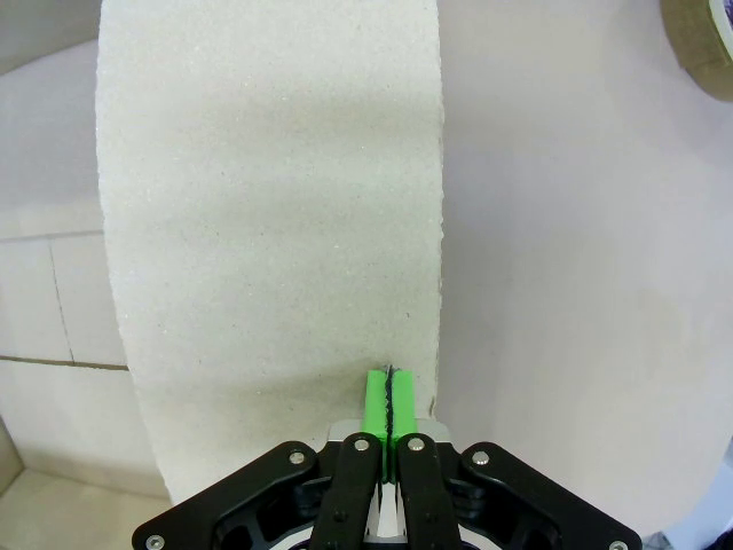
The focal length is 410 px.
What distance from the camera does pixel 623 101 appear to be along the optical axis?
0.21 m

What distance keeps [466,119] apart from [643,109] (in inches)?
4.96

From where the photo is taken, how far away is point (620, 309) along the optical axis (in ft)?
0.80

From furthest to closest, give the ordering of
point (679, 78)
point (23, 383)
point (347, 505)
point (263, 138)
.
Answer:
1. point (23, 383)
2. point (679, 78)
3. point (263, 138)
4. point (347, 505)

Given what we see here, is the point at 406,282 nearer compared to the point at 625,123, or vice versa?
the point at 406,282

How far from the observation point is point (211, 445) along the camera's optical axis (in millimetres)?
142

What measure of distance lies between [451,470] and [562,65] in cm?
22.7

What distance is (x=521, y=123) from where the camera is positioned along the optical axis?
0.21 metres

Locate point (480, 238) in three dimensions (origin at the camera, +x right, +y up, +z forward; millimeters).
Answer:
(64, 26, 230)

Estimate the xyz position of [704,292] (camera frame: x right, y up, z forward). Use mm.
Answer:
(261, -6, 244)

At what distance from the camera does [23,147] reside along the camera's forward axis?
199 millimetres

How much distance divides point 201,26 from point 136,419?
260 mm

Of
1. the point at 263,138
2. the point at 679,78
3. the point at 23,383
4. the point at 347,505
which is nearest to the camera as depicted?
the point at 347,505

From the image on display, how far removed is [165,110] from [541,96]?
19.8 centimetres

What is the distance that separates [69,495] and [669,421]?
52.5cm

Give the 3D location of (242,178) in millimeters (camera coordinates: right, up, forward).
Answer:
(-38, 32, 118)

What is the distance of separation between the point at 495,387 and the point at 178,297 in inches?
8.09

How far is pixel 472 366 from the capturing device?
25.1 cm

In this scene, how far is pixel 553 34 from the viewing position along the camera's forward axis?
196 millimetres

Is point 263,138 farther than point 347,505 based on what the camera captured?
Yes

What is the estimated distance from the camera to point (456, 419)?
10.31 inches

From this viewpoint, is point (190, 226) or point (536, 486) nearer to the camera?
point (536, 486)

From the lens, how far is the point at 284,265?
12.6cm
